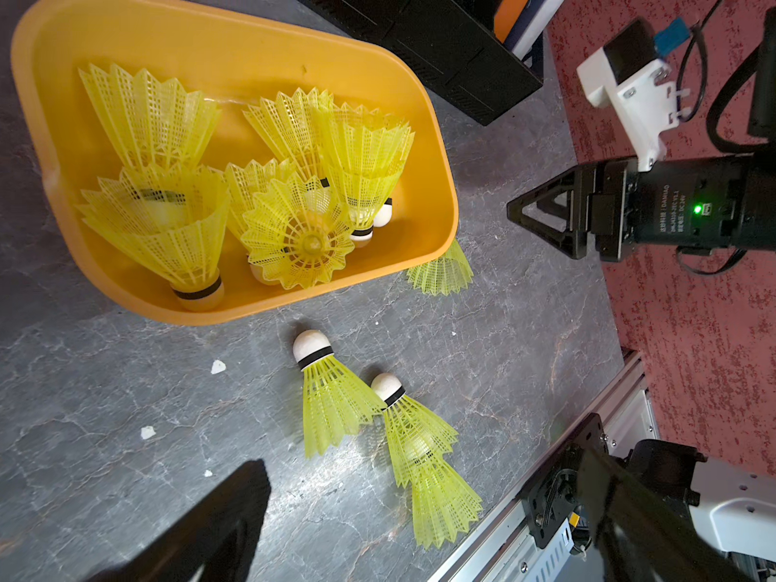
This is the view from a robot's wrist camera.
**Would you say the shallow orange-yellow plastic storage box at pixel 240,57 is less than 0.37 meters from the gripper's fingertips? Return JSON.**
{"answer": true}

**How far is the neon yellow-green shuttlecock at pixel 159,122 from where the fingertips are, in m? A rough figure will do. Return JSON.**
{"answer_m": 0.22}

